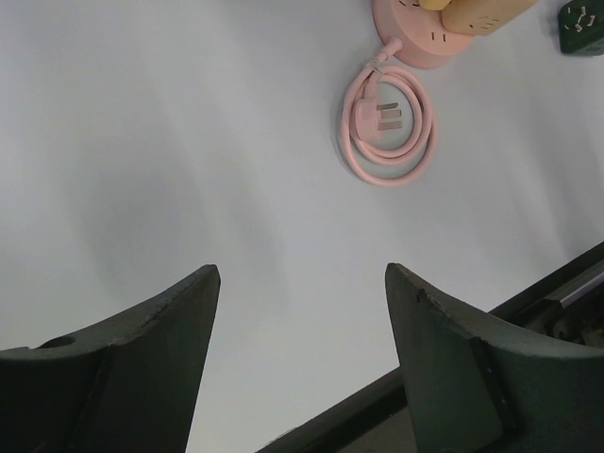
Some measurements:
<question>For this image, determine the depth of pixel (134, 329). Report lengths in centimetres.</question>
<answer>roughly 8.4 cm</answer>
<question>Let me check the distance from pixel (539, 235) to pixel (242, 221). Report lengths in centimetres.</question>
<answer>roughly 32.7 cm</answer>
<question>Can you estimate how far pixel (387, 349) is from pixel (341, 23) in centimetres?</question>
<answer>roughly 30.5 cm</answer>
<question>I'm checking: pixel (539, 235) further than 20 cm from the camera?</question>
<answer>yes</answer>
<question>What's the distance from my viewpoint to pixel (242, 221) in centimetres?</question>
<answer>roughly 30.4 cm</answer>
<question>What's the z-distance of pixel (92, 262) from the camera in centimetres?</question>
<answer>roughly 26.8 cm</answer>
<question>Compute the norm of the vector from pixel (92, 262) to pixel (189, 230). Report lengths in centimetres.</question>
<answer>roughly 7.2 cm</answer>
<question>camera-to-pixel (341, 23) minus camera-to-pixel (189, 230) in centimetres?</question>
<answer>roughly 4.8 cm</answer>
